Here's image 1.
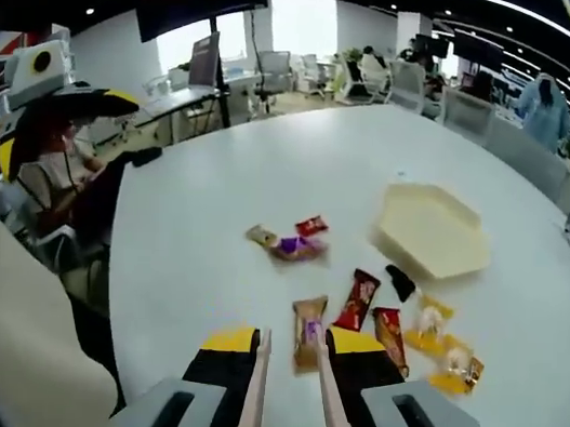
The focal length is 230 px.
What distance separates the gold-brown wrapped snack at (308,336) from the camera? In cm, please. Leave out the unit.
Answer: 20.0
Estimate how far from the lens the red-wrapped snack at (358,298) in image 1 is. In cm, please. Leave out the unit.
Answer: 23.5
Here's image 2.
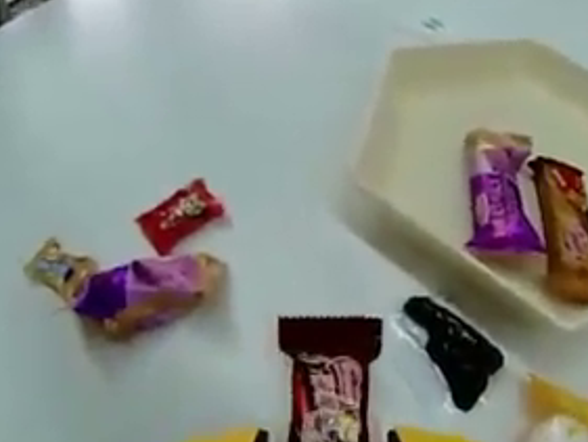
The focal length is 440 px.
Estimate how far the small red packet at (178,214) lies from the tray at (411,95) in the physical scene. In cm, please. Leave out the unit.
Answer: 15.8
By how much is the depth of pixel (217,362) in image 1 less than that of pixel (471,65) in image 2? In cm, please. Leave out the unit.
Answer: 20.0
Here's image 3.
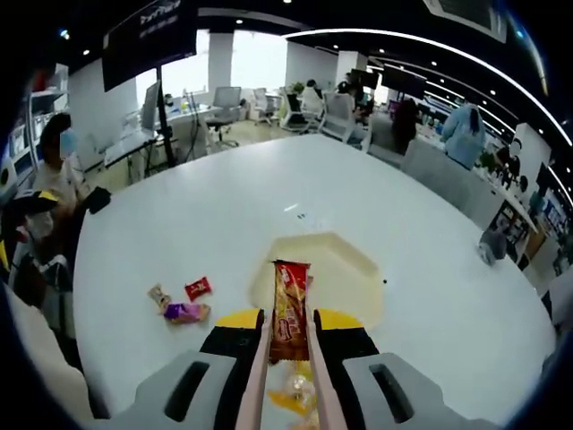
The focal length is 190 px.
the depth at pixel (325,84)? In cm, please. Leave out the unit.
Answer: 523.3
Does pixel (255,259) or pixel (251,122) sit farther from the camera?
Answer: pixel (251,122)
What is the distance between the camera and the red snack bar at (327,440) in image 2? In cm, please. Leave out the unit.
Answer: 12.5
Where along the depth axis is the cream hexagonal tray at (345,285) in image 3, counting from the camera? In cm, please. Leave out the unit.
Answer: 29.8
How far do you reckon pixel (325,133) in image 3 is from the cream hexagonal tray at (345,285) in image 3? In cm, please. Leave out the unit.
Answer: 214.7
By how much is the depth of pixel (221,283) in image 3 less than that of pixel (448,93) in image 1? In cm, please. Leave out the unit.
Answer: 92.2
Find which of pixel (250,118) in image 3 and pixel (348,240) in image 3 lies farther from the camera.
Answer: pixel (250,118) in image 3
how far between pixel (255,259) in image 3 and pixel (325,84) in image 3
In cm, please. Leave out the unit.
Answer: 698.5
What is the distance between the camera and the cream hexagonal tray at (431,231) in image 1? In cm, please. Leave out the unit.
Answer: 31.4
